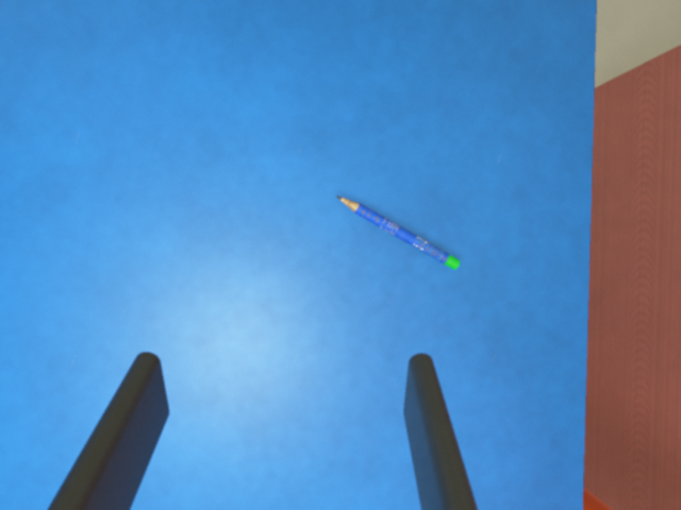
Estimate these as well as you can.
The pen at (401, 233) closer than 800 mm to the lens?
yes
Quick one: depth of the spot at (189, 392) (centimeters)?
around 39 cm
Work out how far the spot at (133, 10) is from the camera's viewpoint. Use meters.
around 0.38 m
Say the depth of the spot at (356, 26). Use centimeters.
around 40 cm
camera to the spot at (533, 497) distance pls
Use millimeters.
around 426 mm
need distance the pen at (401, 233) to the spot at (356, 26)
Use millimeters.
around 177 mm
